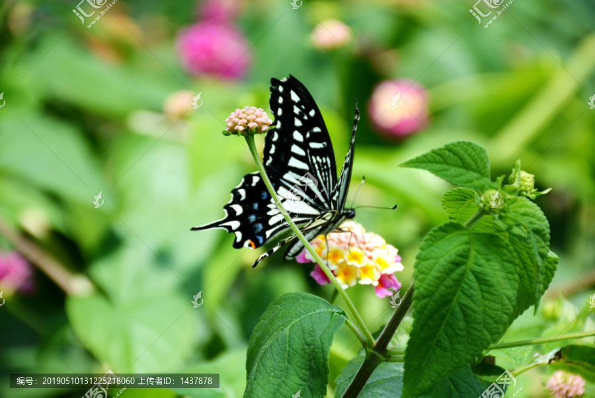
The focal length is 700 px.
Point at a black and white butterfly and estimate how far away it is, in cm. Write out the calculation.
Location: (291, 178)
Endpoints: (255, 265), (313, 100)
Size in the image = √((313 − 255)² + (265 − 100)²) = 175 px
Actual size ≈ 6.0 cm
Distance = focal length × actual size ÷ size in the image = 700 × 6.0 ÷ 175 = 24.0 cm
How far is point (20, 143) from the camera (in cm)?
34.6
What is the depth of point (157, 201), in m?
0.365
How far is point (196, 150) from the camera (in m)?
0.315
